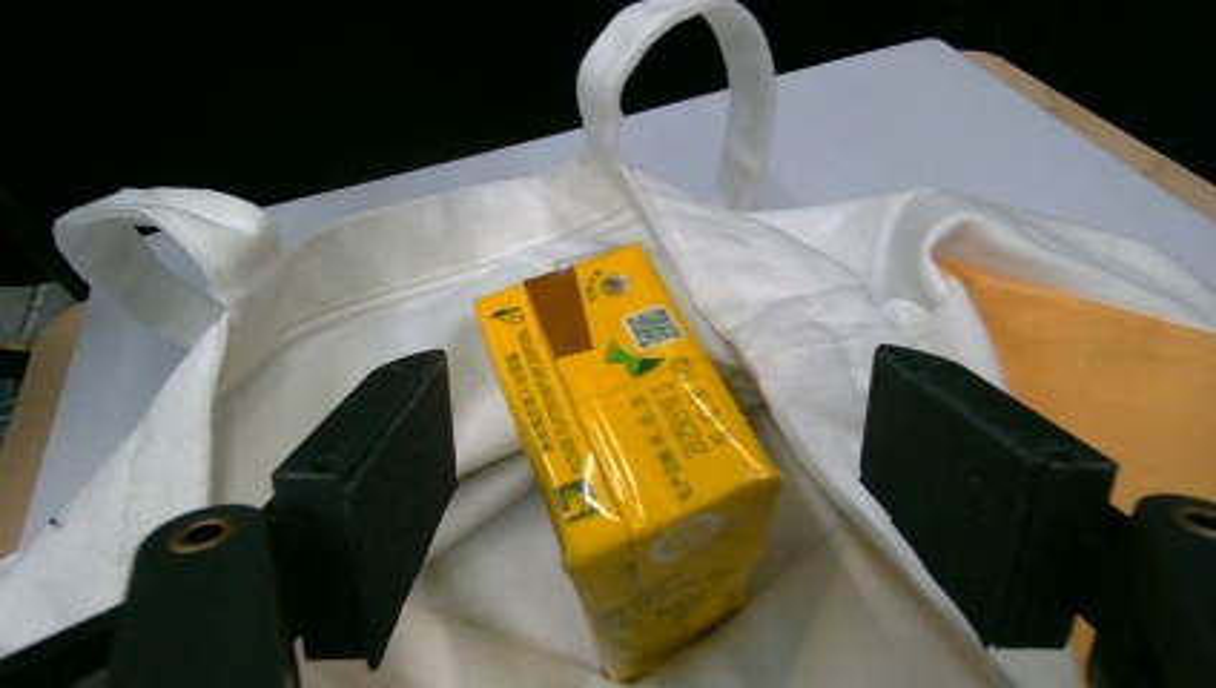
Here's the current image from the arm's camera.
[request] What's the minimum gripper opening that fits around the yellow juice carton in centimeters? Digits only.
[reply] 3.8
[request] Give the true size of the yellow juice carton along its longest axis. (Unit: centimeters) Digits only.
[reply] 9.1
